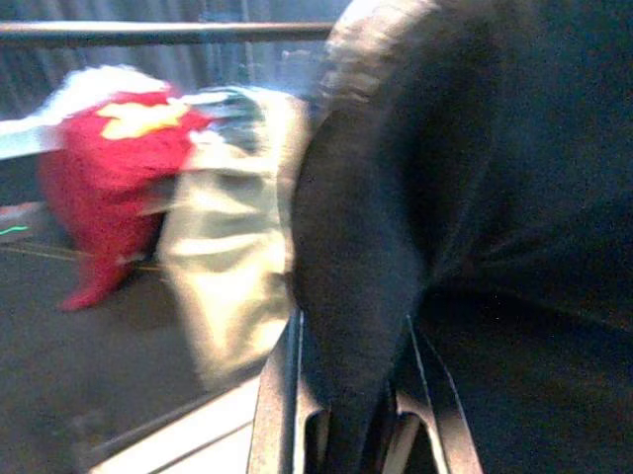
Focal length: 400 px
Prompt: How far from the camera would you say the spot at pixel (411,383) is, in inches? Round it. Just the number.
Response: 3

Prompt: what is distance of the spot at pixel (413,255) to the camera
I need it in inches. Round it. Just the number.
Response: 3

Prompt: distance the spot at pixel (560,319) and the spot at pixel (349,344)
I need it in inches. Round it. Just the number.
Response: 3

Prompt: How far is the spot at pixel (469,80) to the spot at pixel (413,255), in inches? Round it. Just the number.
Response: 1

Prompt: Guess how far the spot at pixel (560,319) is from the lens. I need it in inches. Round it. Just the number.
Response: 4

